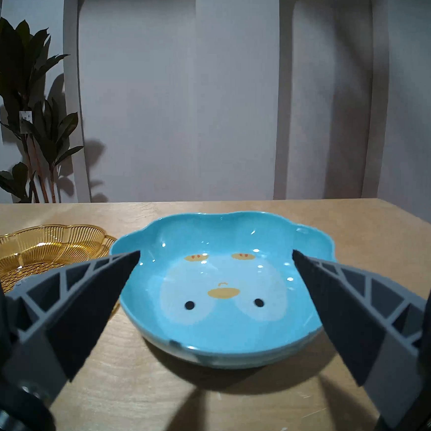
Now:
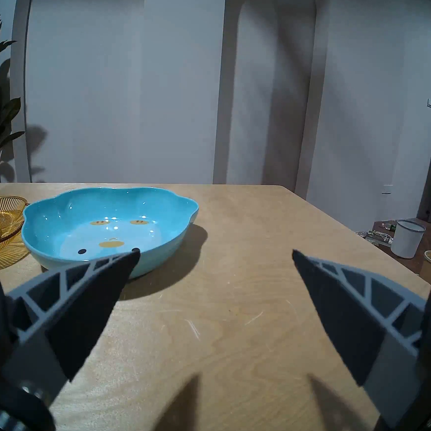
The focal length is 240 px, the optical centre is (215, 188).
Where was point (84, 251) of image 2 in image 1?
[192, 304]
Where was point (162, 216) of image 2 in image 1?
[273, 249]
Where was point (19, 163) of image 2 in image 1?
[78, 177]
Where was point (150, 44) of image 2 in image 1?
[204, 51]
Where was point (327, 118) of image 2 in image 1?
[396, 118]
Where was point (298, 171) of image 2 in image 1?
[365, 176]
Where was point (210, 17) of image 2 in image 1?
[264, 17]
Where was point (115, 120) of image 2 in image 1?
[171, 131]
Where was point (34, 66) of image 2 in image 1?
[88, 80]
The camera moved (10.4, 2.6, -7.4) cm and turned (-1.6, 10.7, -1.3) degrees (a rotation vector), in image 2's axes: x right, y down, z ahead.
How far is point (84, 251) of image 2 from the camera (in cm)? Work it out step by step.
Match in image 1: (192, 304)
Lens distortion: too large to triangulate
Estimated depth: about 30.3 cm
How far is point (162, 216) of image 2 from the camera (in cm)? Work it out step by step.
Match in image 1: (273, 249)
Lens distortion: small
Corrected for the turn = (273, 249) rotated by (1.6, -10.7, 1.3) degrees = (226, 241)
Disparity in x = 226 - 162 = 64 px
Pixels from centre = 226 - 215 = 11 px
Depth = (focal length * move right - pixels from centre * move ahead) / disparity = (240 * 10.4 - 11 * (-7.4)) / 64 = (2496 - (-81.4)) / 64 = 2577.4 / 64 = 40.3 cm
